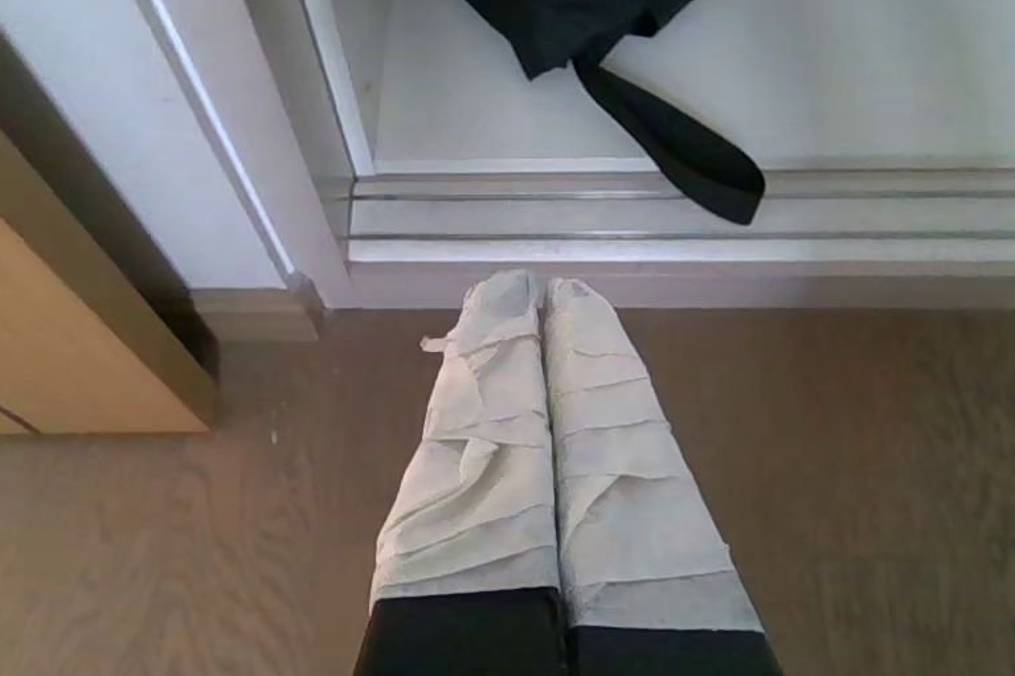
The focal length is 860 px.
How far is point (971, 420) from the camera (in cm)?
69.5
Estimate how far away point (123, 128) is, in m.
0.525
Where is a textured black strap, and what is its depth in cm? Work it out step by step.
Pixel: (703, 162)
Edges: (589, 94), (760, 201)
Size in pixels = sqrt((760 - 589)^2 + (201 - 94)^2) = 202 px
Actual size: about 16.9 cm
Depth = focal length * actual size / size in pixels = 860 * 16.9 / 202 = 72.0 cm
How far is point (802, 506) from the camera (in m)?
0.675
